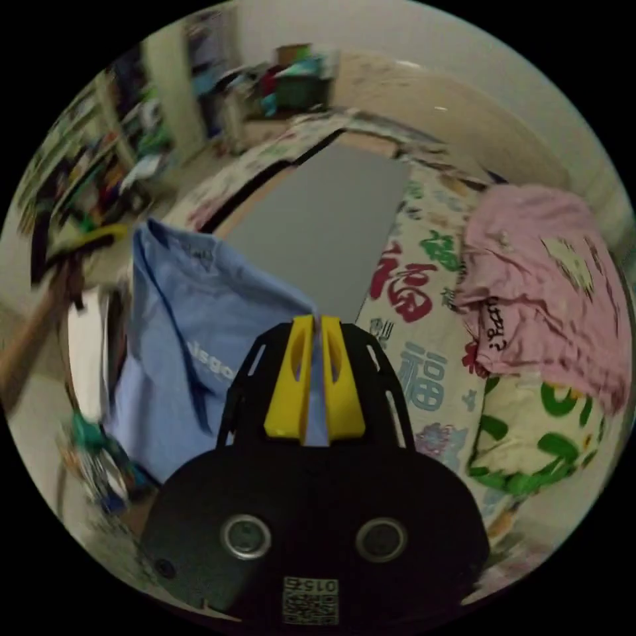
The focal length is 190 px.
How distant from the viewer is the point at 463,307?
15.27 inches

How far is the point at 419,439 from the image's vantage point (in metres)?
0.323

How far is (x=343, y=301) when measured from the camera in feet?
1.198
